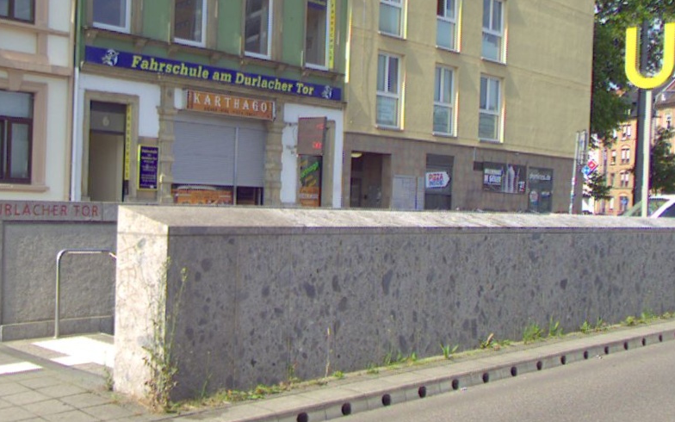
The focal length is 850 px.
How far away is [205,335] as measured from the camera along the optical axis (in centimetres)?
619

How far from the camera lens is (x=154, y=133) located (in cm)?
1959

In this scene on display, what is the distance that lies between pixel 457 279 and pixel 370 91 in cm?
1732

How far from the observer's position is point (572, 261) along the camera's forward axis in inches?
417

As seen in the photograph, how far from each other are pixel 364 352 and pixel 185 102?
44.4 ft

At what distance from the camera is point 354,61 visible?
2505 centimetres

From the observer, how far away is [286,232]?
268 inches

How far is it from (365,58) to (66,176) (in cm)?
1063

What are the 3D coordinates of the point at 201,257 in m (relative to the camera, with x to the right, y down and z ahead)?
(-1.00, 0.33, 6.16)

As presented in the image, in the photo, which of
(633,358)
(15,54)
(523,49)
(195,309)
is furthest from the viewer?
(523,49)

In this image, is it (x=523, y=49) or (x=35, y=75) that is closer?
(x=35, y=75)

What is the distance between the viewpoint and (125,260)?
222 inches

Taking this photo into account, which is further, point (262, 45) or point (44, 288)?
point (262, 45)

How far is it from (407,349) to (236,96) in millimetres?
14205

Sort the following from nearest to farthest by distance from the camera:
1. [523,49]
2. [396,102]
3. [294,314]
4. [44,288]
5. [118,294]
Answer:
[118,294]
[294,314]
[44,288]
[396,102]
[523,49]

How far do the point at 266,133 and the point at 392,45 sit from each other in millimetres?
5816

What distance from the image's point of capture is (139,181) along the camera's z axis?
19.3 m

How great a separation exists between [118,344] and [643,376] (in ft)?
17.1

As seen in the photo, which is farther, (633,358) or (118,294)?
(633,358)

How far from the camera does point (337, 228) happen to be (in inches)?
287

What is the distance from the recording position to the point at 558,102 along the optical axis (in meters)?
34.5

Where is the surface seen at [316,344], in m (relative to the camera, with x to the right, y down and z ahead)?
(-0.18, 1.06, 7.15)

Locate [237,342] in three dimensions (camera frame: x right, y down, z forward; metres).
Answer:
(-0.76, 0.96, 6.46)
